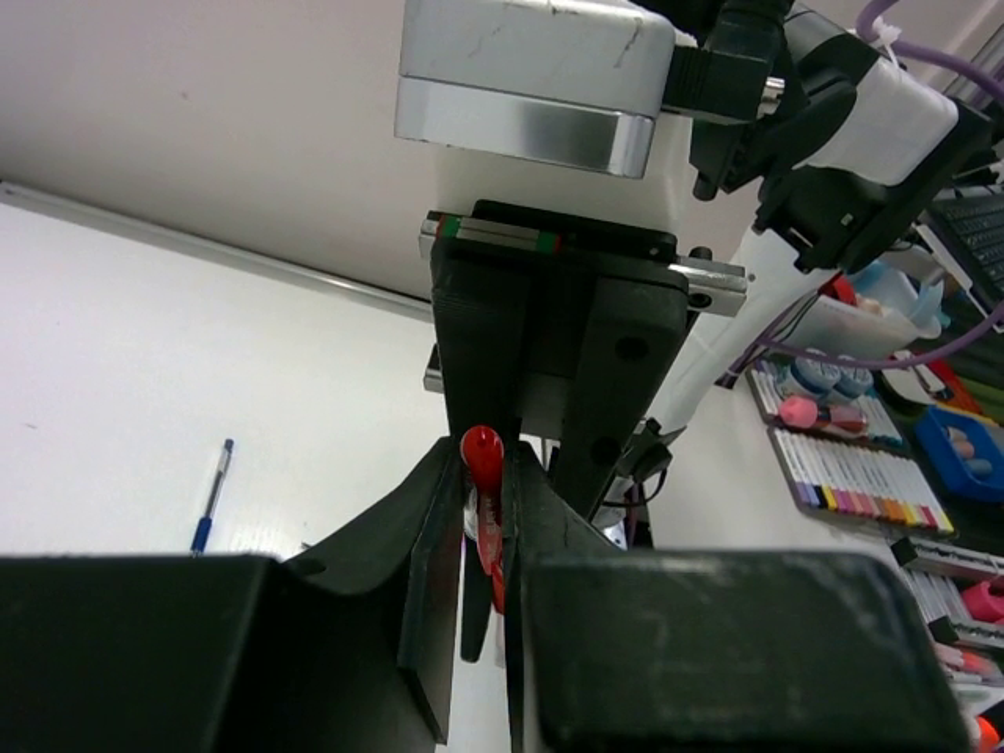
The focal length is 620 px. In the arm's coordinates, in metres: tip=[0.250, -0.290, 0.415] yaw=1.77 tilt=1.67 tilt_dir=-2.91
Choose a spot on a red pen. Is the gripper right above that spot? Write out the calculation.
Red pen: pixel (482, 451)
Spot straight below the gripper: (480, 453)
Error right in the image ≈ -0.003 m
Error up in the image ≈ -0.013 m
Image right, in the arm's axes = (cos(yaw), sin(yaw)) = (cos(1.77), sin(1.77)) = (-0.198, 0.980)
Image up, in the arm's axes = (-sin(yaw), cos(yaw)) = (-0.980, -0.198)
Move = error right * image right + error up * image up = -0.003 * (-0.198, 0.980) + (-0.013) * (-0.980, -0.198) = (0.013, 0.000) m
New position = tip + move = (0.250, -0.290) + (0.013, 0.000) = (0.263, -0.290) m
Length of the move = sqrt(0.013^2 + 0.000^2) = 0.013 m
Lined up (within 0.02 m)? 0.013 < 0.02, so yes
